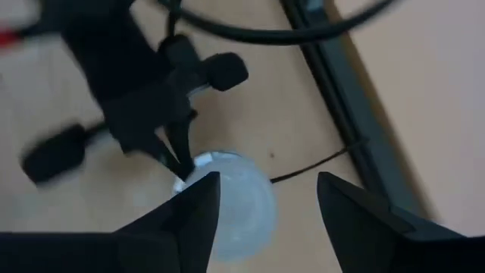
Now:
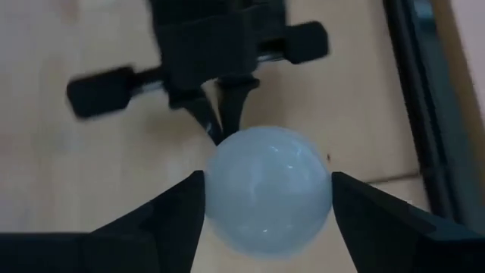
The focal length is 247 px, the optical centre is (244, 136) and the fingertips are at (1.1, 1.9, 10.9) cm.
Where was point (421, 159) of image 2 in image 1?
[344, 141]
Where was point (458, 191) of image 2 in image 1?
[373, 159]
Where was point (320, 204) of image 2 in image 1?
[273, 206]
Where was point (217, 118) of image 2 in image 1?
[170, 151]
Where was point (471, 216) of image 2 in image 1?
[387, 178]
